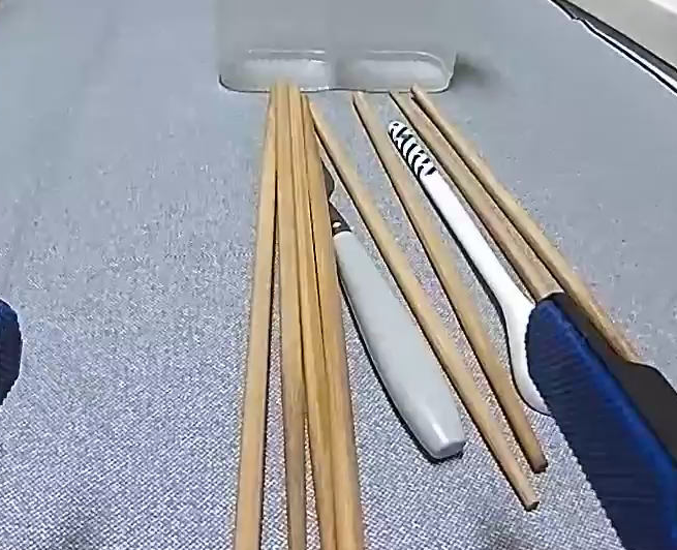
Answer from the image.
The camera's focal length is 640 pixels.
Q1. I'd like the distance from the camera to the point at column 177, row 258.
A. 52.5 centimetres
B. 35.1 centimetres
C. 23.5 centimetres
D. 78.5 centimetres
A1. C. 23.5 centimetres

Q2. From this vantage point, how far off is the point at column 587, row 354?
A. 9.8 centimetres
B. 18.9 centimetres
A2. A. 9.8 centimetres

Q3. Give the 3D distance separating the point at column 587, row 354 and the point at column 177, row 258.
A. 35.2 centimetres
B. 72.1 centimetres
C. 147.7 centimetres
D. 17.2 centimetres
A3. D. 17.2 centimetres

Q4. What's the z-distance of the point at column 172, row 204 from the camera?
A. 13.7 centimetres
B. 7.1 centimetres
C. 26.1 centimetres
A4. C. 26.1 centimetres

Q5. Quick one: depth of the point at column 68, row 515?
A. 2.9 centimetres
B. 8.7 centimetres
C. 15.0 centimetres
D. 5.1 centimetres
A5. C. 15.0 centimetres

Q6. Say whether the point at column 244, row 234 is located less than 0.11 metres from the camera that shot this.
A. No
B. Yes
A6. A. No

